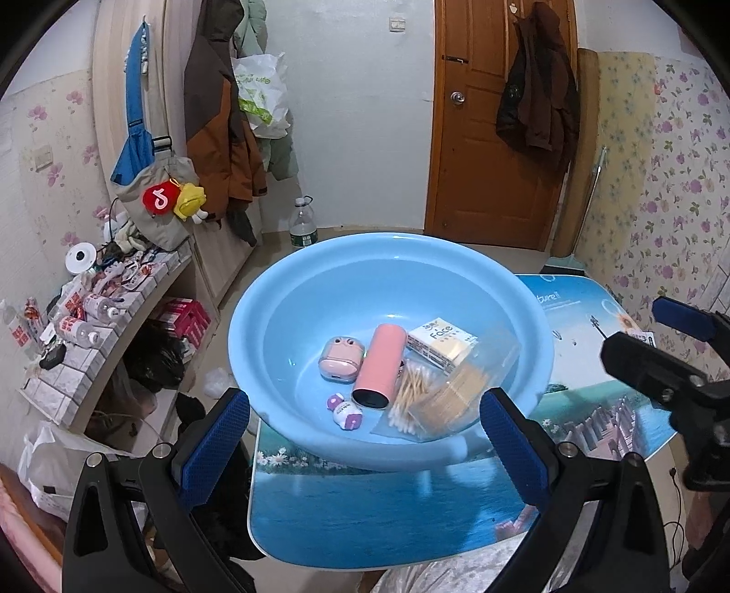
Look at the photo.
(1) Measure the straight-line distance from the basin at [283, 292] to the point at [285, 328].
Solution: Estimated: 3.5cm.
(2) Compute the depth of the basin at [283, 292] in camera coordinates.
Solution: The camera is 26.2cm from the basin at [283, 292].
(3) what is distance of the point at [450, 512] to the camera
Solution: I'd estimate 16.8cm.
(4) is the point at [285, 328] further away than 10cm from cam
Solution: Yep.
